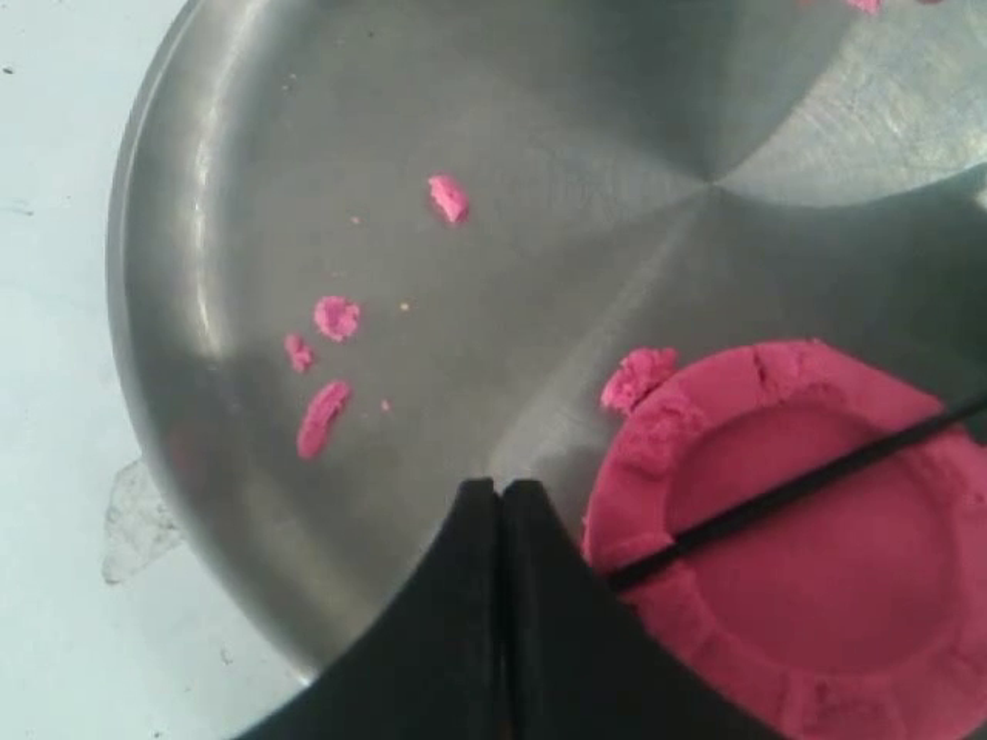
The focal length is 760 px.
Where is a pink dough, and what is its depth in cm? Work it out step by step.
Position in the image: (330, 400)
Opposite edges: (301, 455), (339, 382)
Size in the image = sqrt((339 - 301)^2 + (455 - 382)^2) = 82 px
Actual size ≈ 1.6 cm
Depth = focal length * actual size / size in the image = 760 * 1.6 / 82 = 14.8 cm
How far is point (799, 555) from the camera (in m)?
0.116
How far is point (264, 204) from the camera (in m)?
0.170
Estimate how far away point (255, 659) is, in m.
0.137
